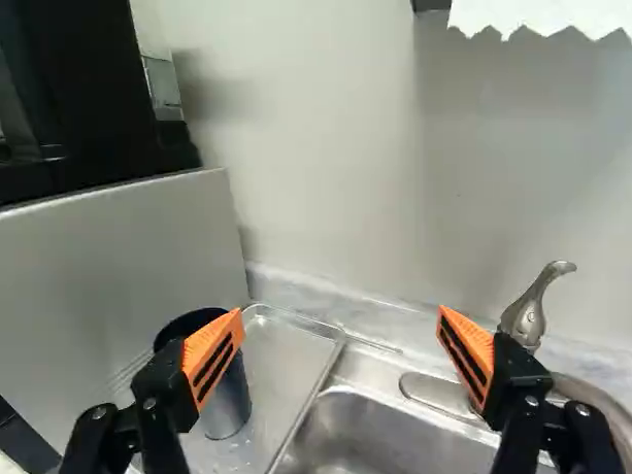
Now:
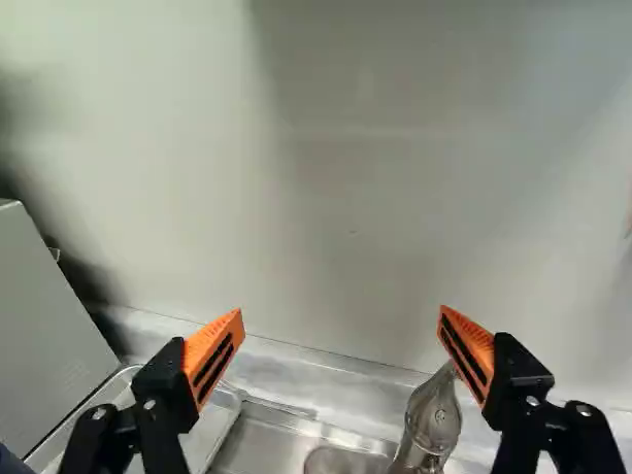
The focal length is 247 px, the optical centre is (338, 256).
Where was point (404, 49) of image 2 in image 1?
[517, 75]
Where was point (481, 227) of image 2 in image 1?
[562, 194]
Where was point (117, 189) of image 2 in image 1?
[282, 167]
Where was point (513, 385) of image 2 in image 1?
on the gripper
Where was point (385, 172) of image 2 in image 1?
[492, 154]
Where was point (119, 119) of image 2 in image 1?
[301, 118]
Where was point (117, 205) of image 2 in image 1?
[277, 179]
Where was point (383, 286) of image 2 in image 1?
[476, 243]
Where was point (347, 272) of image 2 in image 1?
[449, 231]
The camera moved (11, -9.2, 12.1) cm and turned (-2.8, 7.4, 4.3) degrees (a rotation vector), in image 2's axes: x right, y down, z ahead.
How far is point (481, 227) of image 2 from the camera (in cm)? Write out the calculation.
Match in image 1: (562, 194)
Lens distortion: small
Without the rotation = (562, 194) rotated by (2.8, -7.4, -4.3) degrees = (507, 174)
Parallax in y = 174 - 227 = -53 px
Pixels from centre = 174 - 256 = -82 px
Depth = (focal length · move down - pixels from centre · move ahead) / parallax = (247 · (-9.2) - (-82) · 12.1) / (-53) = (-2272.4 - (-992.2)) / (-53) = -1280.2 / (-53) = 24.2 cm
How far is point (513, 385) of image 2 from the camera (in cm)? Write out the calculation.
Match in image 1: it moves with the camera, so can't triangulate
Depth by eye ≈ 9.9 cm
